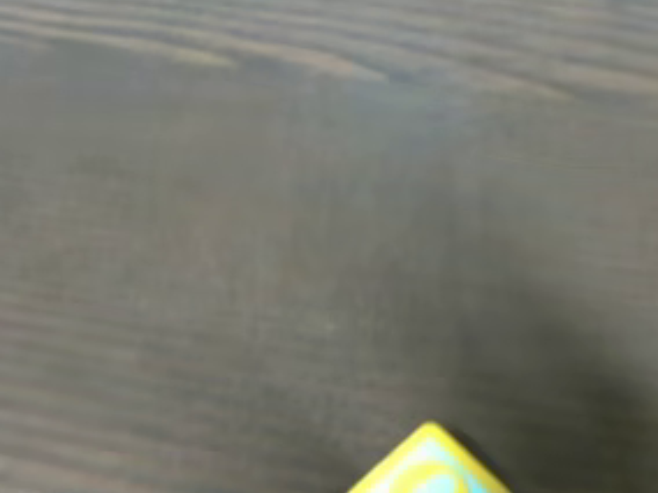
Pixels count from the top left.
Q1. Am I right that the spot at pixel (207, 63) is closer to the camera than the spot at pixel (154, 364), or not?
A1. no

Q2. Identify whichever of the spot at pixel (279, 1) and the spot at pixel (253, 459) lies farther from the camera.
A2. the spot at pixel (279, 1)

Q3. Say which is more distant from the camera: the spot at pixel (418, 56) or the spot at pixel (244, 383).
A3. the spot at pixel (418, 56)

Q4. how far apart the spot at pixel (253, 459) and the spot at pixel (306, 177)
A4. roughly 4.1 inches

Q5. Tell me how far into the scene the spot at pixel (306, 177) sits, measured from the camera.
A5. roughly 10.8 inches

